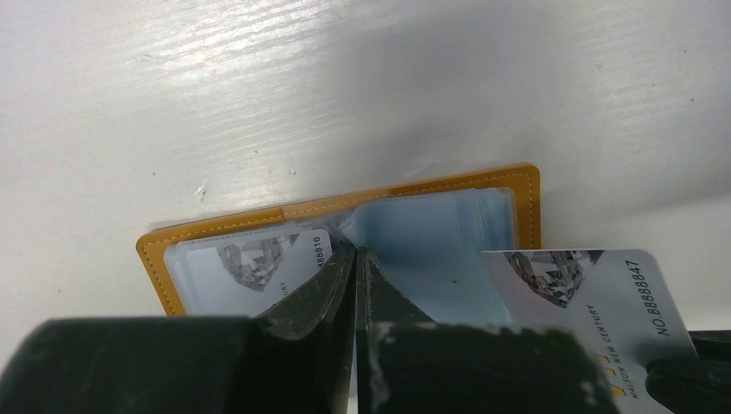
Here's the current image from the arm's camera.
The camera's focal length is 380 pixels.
[request] Depth reading at the point at (30, 226) in mm?
[reply] 146
[request] The point at (242, 18) closer than 60 millimetres to the lens?
[reply] No
[request] Let me know the depth of the point at (122, 180). [mm]
[reply] 140
[request] From where this photo was taken, how far away is the point at (602, 335) in mm?
[reply] 112
[request] In this picture, how far from the camera is the point at (454, 105) in mm?
[reply] 136
